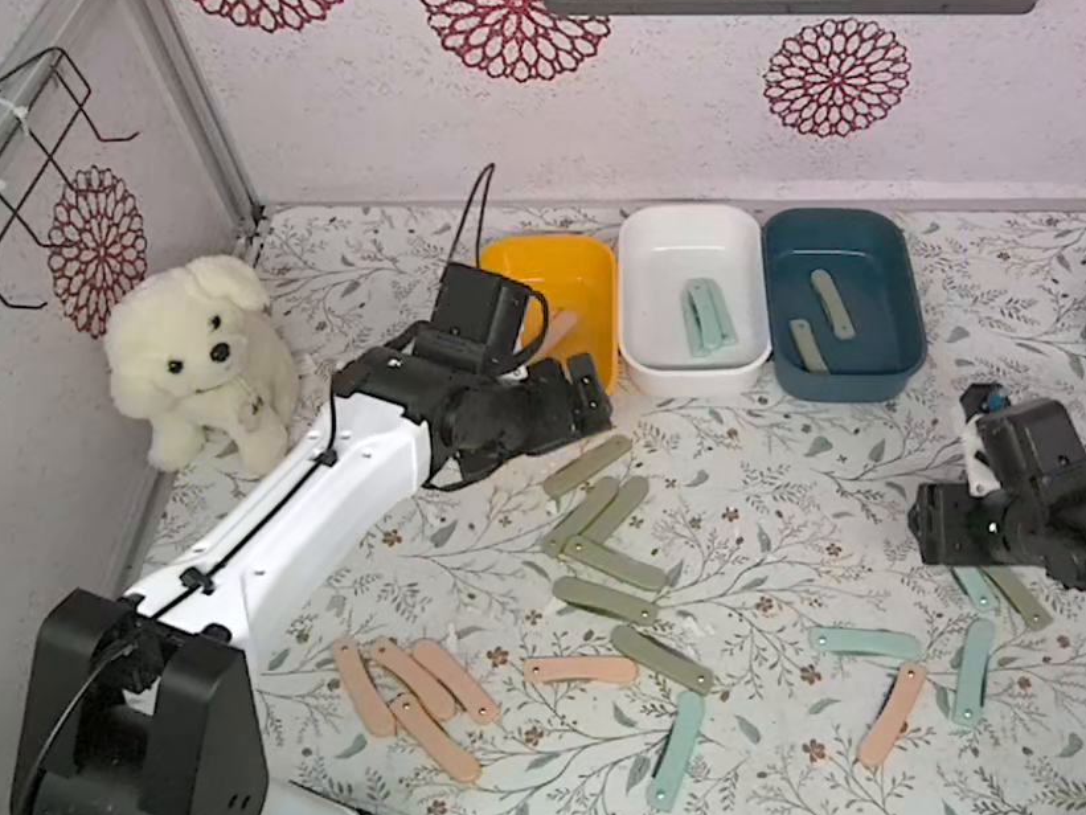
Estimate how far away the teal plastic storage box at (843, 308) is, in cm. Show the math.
Edges: (843, 209), (843, 406)
Real size: about 23.3 cm
Size in pixels = 406 - 209 = 197 px
Focal length: about 980 px
Distance = focal length * real size / size in pixels = 980 * 23.3 / 197 = 115.9 cm
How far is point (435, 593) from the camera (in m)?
0.92
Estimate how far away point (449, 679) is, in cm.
86.1
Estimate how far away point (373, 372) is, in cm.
61.3
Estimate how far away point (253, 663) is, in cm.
46.2
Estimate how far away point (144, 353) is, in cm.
87.2
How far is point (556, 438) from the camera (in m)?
0.76
